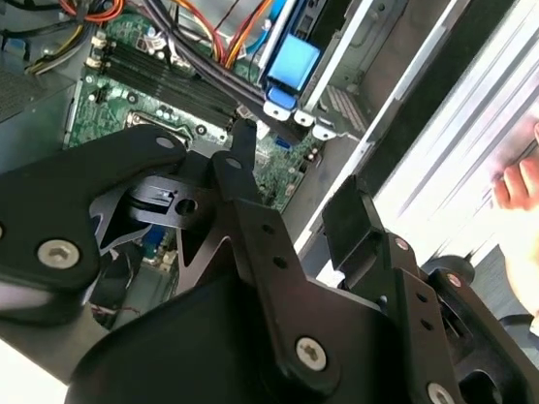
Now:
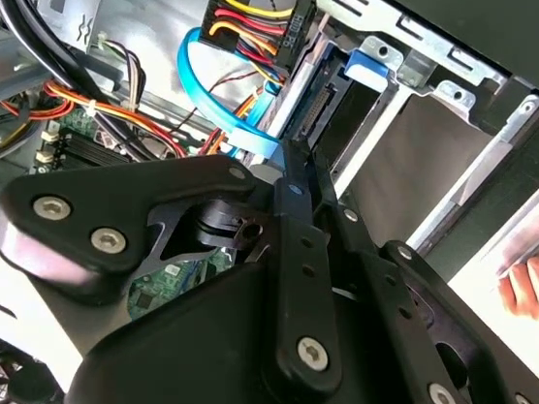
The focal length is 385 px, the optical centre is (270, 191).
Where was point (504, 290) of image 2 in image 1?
[499, 190]
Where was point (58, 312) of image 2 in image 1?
on the gripper
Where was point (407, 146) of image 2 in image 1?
[408, 32]
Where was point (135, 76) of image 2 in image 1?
out of view
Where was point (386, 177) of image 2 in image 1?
[390, 63]
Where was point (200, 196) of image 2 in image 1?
on the gripper
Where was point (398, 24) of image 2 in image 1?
out of view
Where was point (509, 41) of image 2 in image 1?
out of view
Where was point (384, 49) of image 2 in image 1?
out of view
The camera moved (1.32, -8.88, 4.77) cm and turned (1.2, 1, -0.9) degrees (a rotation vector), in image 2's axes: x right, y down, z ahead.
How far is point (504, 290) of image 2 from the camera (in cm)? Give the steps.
Same point in image 1: (499, 190)
Lens distortion: small
With the camera's turn undone = (499, 190) rotated by (-1.2, -1, 0.9) degrees = (490, 202)
Disparity in y = 202 - 290 = -88 px
Pixels from centre = 202 - 191 = 11 px
Depth = (focal length · move down - pixels from centre · move ahead) / disparity = (385 · (-8.88) - 11 · 4.77) / (-88) = (-3418.8 - 52.47) / (-88) = -3471.27 / (-88) = 39.4 cm
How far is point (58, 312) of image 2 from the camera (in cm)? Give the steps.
Same point in image 1: it moves with the camera, so can't triangulate
Estimated depth ≈ 6.5 cm
